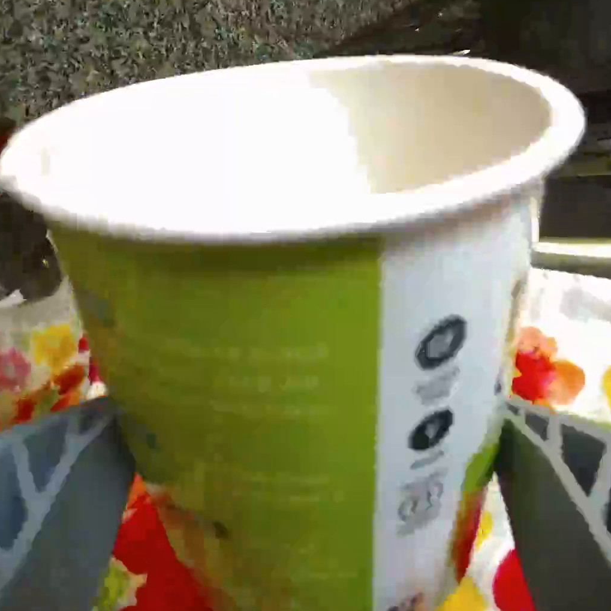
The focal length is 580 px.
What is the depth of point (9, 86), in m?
0.47
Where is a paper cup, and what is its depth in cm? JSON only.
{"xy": [295, 247], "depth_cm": 5.6}
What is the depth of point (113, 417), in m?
0.10
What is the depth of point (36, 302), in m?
0.24
